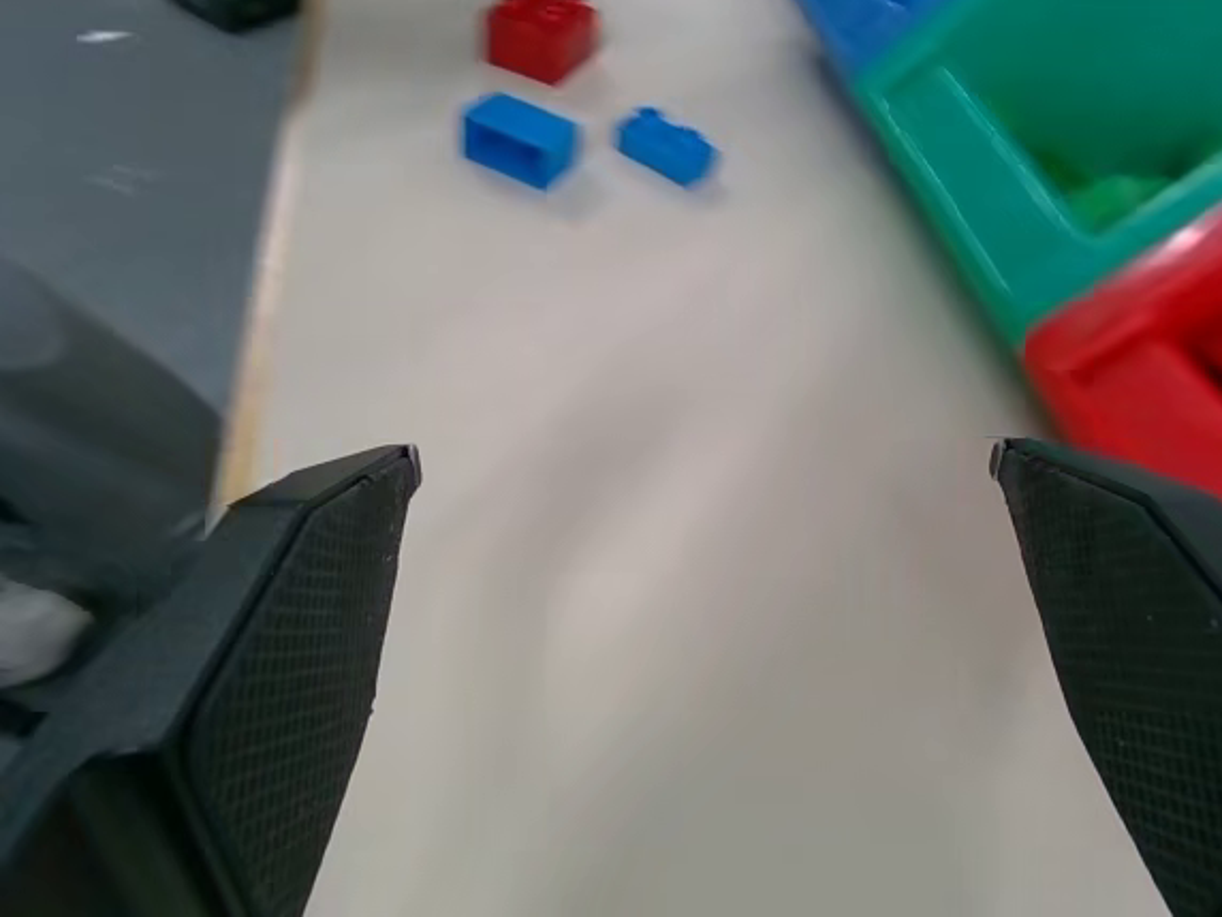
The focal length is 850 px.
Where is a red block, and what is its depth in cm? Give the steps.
Position in the image: (539, 30)
Opposite edges: (488, 13), (595, 51)
Span in the image = √((595 - 488)² + (51 - 13)²) = 114 px
Real span ≈ 4.1 cm
Depth = focal length · real span / span in the image = 850 · 4.1 / 114 = 30.6 cm
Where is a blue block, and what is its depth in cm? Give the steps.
Position in the image: (515, 137)
Opposite edges: (463, 116), (572, 161)
Span in the image = √((572 - 463)² + (161 - 116)²) = 118 px
Real span ≈ 3.5 cm
Depth = focal length · real span / span in the image = 850 · 3.5 / 118 = 25.2 cm
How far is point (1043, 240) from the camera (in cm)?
21.3
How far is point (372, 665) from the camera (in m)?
0.087
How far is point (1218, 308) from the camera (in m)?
0.190
